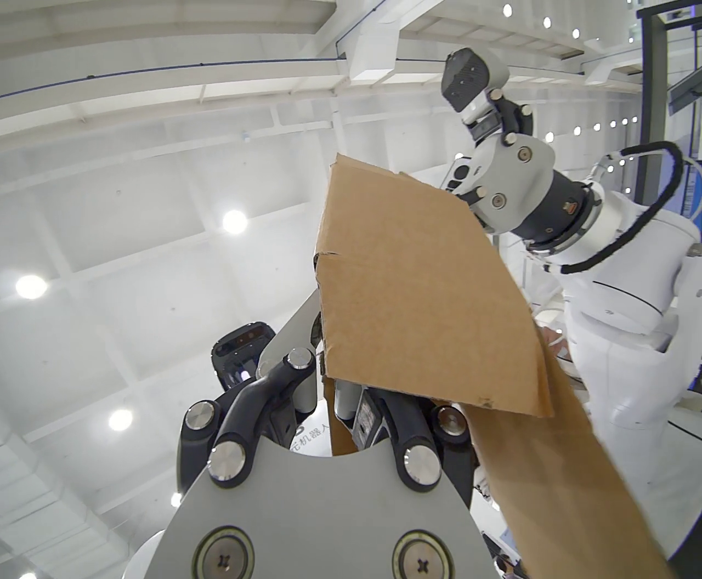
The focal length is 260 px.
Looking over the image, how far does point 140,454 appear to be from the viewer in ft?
12.294

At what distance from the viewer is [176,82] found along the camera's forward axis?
2.754 m

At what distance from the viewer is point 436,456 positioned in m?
0.062

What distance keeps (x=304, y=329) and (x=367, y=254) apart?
40 millimetres

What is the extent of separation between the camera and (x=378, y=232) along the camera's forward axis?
3.71 inches

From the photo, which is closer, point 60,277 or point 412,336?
point 412,336

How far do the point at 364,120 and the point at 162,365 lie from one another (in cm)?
451.4

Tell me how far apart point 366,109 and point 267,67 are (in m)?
1.491

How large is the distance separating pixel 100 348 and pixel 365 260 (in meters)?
4.407

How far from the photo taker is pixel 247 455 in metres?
0.063

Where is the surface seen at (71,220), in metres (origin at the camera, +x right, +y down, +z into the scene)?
(-2.939, -0.809, 2.931)

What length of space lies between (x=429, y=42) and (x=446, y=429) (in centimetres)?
540.9

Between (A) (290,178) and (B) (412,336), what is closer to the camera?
(B) (412,336)

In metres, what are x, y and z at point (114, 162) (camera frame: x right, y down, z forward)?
(-2.448, -1.472, 2.927)

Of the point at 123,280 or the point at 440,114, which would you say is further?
the point at 440,114

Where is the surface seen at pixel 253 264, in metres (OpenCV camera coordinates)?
(-1.067, -0.328, 3.648)

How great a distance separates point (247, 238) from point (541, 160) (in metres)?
3.651

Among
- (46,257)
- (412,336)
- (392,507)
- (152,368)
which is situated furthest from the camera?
(152,368)

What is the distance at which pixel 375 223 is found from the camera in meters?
0.097

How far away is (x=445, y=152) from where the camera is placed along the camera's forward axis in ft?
14.035

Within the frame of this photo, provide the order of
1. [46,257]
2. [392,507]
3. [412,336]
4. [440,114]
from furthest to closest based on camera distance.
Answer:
1. [440,114]
2. [46,257]
3. [412,336]
4. [392,507]

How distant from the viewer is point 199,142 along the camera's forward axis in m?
3.168

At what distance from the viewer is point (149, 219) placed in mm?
3169
